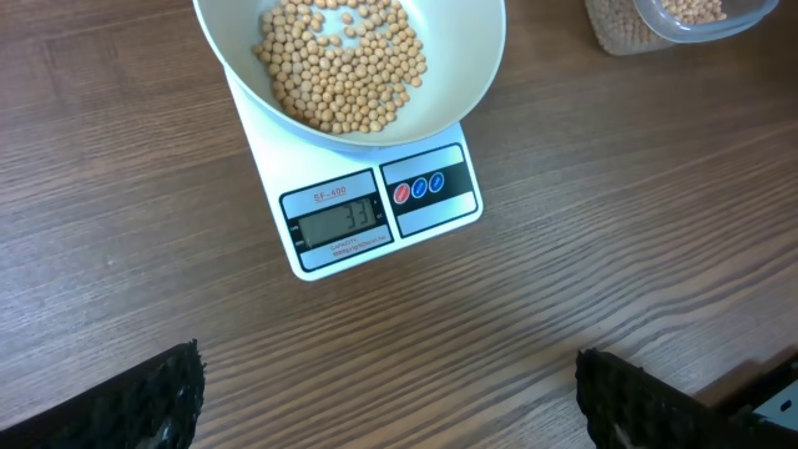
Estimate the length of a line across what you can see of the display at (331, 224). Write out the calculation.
Physical span ~ 5.1 cm
Opposite edges: (303, 234), (373, 211)
Apparent span = sqrt((373 - 303)**2 + (234 - 211)**2) = 74 px
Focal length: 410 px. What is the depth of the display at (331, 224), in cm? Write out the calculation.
Distance = focal length * physical span / apparent span = 410 * 5.1 / 74 = 28.3 cm
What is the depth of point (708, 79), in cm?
42.5
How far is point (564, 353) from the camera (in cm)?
34.1
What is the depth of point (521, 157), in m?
0.349
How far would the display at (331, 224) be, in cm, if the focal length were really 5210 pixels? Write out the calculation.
Distance = focal length * physical span / apparent span = 5210 * 5.1 / 74 = 359.1 cm
